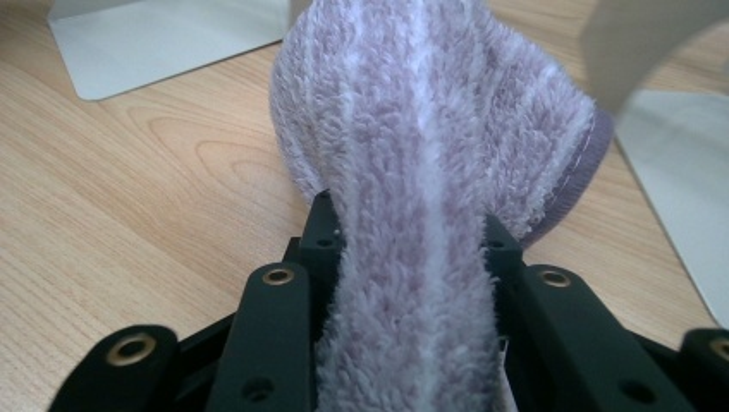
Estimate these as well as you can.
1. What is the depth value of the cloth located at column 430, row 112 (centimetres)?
Around 8.3 centimetres
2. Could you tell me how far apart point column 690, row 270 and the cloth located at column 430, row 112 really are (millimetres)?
Around 133 millimetres
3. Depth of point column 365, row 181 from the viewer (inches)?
Around 3.2 inches
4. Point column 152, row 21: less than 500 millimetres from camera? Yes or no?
Yes
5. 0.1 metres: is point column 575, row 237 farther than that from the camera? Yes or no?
Yes
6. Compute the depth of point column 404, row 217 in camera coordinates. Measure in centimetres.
Around 7.5 centimetres
